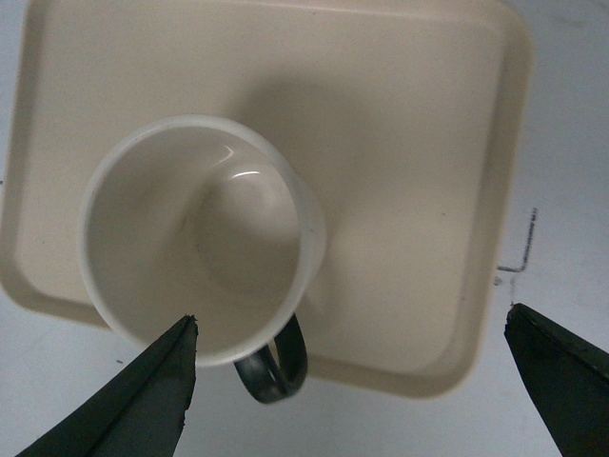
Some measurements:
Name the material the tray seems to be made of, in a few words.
Smooth plastic, it seems

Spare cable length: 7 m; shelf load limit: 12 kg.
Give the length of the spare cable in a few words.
7 m

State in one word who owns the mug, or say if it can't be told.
Unknown

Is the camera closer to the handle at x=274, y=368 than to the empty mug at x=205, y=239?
Yes.

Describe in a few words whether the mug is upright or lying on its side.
Upright

